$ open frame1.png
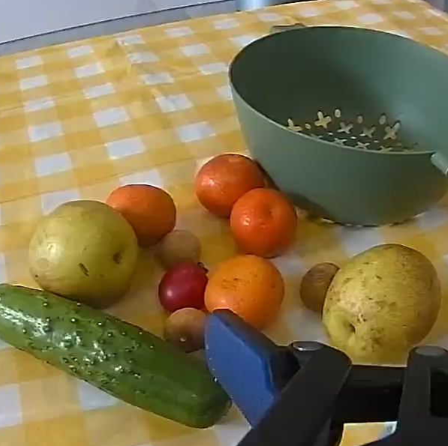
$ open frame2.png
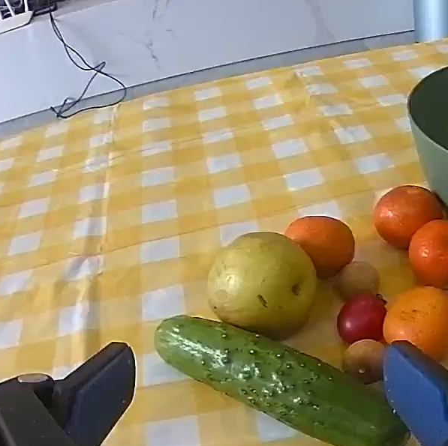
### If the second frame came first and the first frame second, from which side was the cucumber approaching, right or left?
right

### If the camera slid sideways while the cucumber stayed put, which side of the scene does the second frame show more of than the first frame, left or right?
left

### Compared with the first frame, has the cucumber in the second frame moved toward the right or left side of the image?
right

